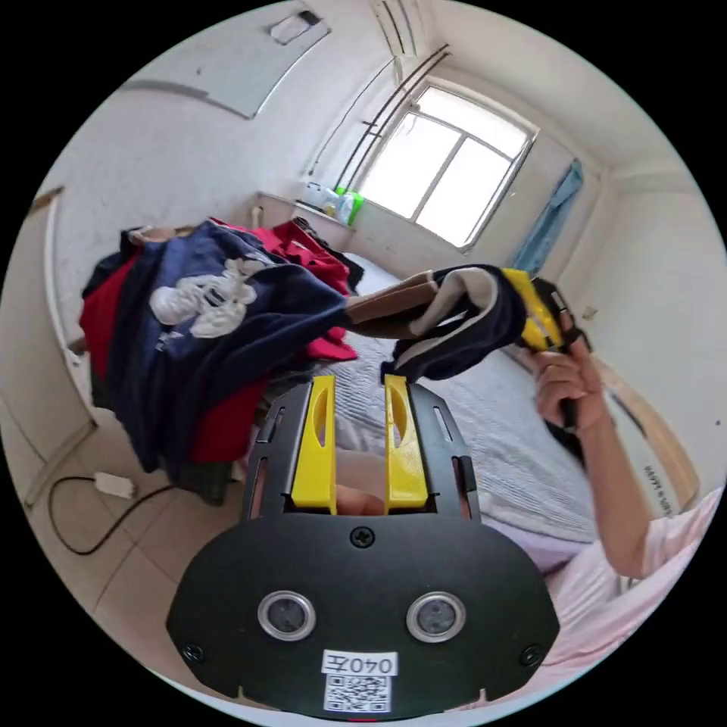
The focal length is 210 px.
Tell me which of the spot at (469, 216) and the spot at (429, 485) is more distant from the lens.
spot at (469, 216)
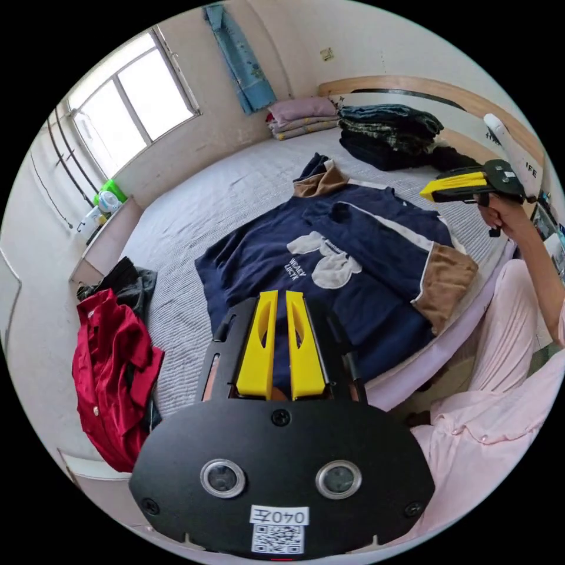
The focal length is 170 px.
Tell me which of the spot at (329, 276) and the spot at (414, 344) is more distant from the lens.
spot at (329, 276)
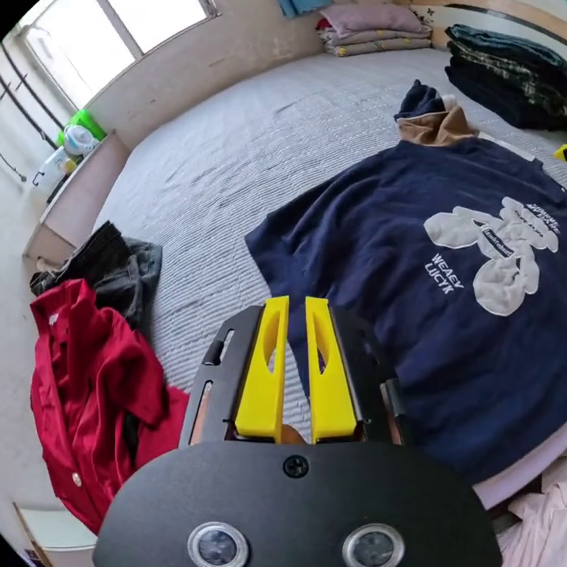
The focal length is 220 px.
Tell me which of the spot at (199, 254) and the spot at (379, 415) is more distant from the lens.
spot at (199, 254)
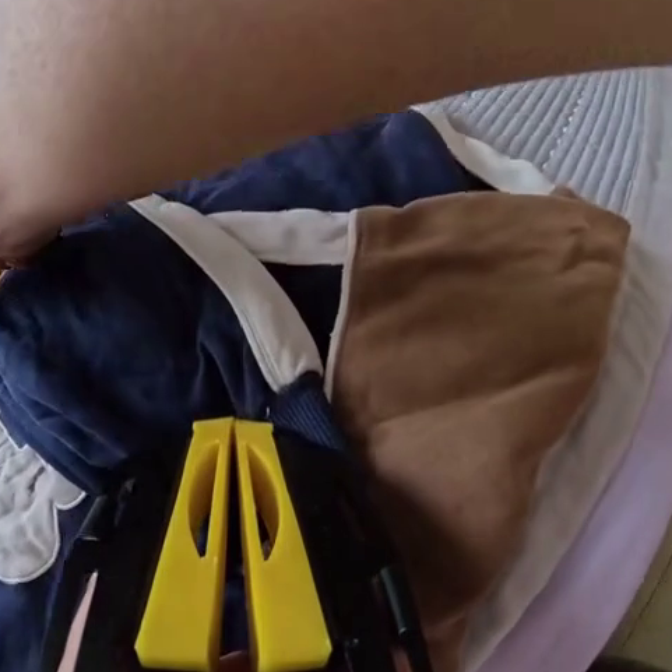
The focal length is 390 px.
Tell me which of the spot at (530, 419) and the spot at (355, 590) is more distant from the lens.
spot at (530, 419)
